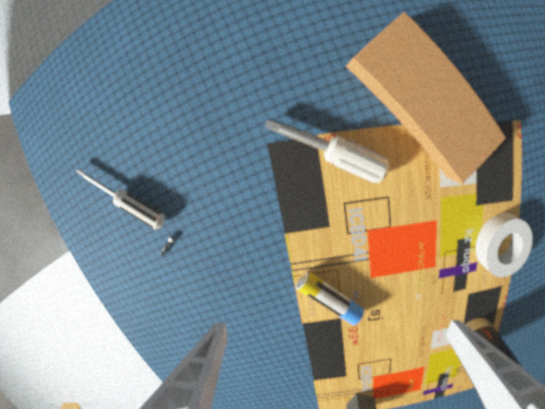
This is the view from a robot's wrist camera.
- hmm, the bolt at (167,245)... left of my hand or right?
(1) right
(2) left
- (2)
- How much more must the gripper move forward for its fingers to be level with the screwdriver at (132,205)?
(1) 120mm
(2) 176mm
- (1)
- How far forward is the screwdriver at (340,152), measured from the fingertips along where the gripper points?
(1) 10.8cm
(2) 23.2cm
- (1)
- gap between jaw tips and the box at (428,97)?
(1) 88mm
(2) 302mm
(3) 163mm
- (3)
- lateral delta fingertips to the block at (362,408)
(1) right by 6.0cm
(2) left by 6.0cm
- (1)
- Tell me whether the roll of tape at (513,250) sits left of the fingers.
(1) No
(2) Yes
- (1)
